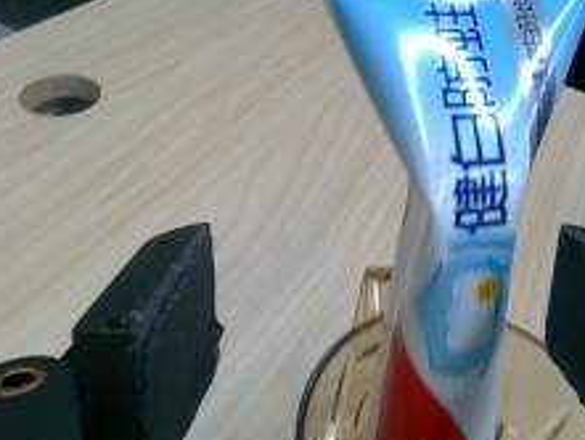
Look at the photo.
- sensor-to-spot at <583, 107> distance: 425 mm
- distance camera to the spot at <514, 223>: 98 mm
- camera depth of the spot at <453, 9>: 105 mm
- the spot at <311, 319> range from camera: 270 mm
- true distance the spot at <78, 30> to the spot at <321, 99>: 198 mm
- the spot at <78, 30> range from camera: 450 mm
